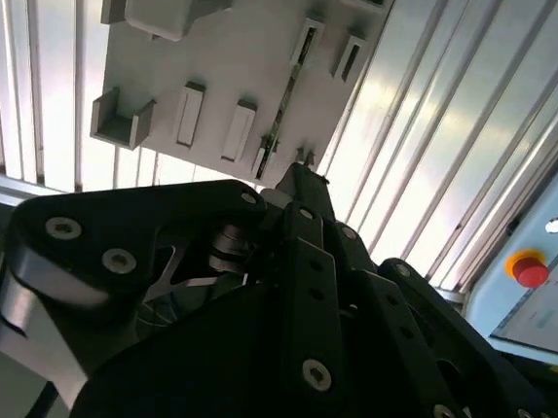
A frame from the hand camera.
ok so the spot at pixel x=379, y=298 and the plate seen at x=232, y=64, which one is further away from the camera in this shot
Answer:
The plate seen at x=232, y=64.
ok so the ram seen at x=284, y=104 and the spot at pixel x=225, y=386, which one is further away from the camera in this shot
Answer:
The ram seen at x=284, y=104.
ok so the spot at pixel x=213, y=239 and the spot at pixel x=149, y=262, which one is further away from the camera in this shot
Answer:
The spot at pixel x=213, y=239.
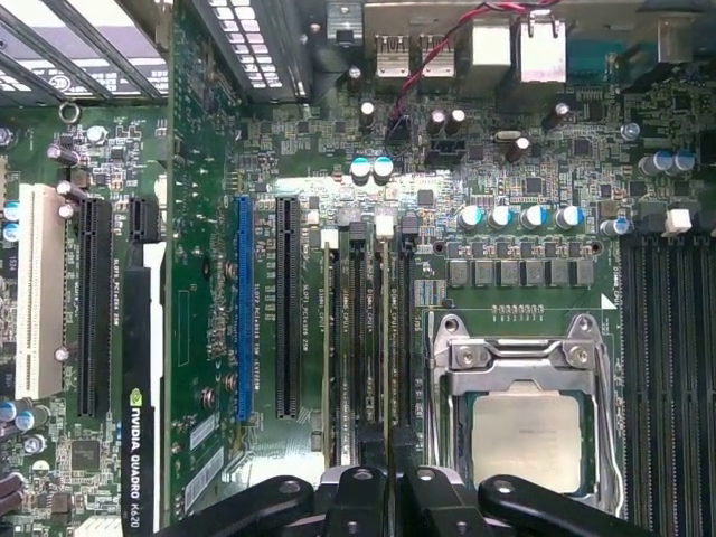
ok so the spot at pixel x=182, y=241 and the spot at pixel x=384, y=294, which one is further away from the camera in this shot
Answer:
The spot at pixel x=384, y=294.
